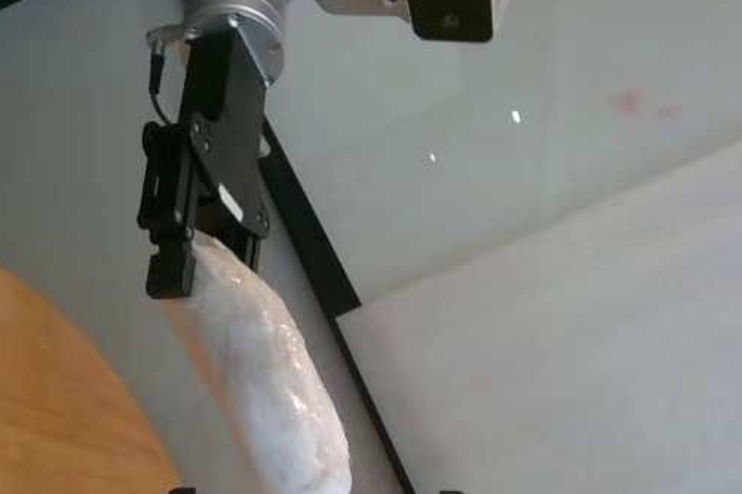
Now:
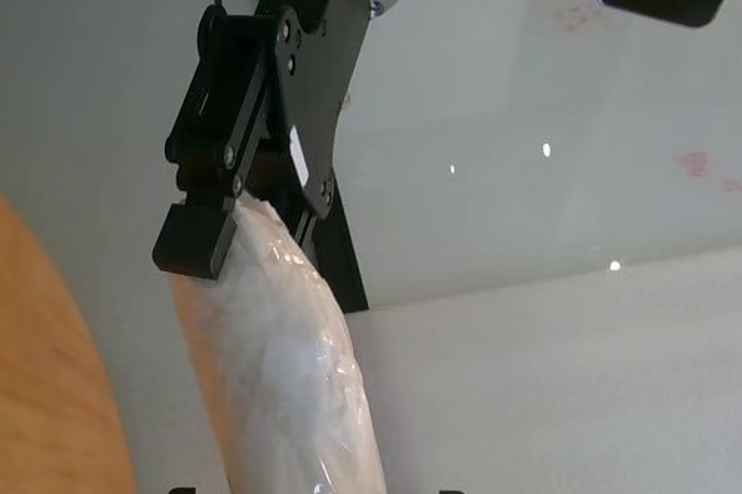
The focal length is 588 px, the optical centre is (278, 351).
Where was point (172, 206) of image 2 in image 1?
[152, 257]
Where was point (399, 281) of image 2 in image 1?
[384, 274]
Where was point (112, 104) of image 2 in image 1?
[98, 183]
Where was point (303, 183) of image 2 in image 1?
[239, 218]
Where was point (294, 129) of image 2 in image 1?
[221, 185]
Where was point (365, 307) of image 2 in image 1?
[358, 304]
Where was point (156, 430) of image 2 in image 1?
[201, 456]
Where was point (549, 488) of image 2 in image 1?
[555, 422]
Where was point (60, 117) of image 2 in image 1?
[55, 206]
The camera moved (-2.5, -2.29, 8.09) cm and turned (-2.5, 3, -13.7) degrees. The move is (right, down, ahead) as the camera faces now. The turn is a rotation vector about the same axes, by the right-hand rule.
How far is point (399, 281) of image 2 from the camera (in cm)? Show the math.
Same point in image 1: (384, 274)
Lens distortion: small
Without the rotation = (384, 274) rotated by (2.5, -3, 13.7) degrees = (371, 272)
Disparity in x = 371 − 399 = -28 px
Pixels from centre = 371 − 278 = 93 px
Depth = (focal length × move right − pixels from centre × move ahead) ÷ disparity = (588 × (-2.5) − 93 × 8.09) ÷ (-28) = (-1470 − 752.37) ÷ (-28) = -2222.37 ÷ (-28) = 79.4 cm
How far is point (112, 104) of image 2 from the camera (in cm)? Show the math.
Same point in image 1: (98, 183)
Lens distortion: small
Without the rotation = (98, 183) rotated by (2.5, -3, 13.7) degrees = (111, 109)
Disparity in y = 109 − 104 = 5 px, too small to triangulate
Depth by eye ≈ 109.3 cm
